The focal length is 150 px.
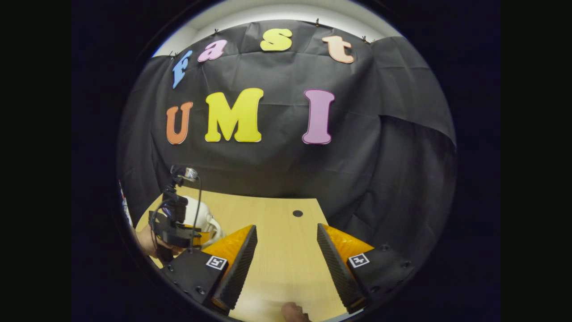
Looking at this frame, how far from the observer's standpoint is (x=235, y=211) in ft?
2.37

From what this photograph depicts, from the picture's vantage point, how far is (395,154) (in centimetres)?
69.4

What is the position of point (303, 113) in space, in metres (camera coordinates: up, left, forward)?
(0.344, -0.092, 0.676)

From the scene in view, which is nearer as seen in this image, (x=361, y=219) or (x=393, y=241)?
(x=393, y=241)

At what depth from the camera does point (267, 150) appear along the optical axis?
0.75 metres

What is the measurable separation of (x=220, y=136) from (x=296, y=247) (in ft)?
2.37

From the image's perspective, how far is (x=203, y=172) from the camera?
0.78 metres

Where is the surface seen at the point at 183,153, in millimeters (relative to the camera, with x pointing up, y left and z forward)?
(144, 616, 731)

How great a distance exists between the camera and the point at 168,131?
664 mm

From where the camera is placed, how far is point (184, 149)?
2.368 ft

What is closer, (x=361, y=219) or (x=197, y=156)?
(x=197, y=156)

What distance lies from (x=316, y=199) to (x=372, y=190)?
0.41 m

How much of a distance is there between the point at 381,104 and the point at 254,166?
88.8 centimetres

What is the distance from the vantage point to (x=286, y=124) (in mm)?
697

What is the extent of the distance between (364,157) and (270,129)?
574 mm

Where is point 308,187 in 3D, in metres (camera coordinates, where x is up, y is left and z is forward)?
(-0.084, -0.138, 0.856)

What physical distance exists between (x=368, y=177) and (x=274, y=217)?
2.184 ft

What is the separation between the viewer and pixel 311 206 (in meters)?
0.83

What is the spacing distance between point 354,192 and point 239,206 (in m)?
0.72

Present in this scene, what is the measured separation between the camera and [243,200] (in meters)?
0.83
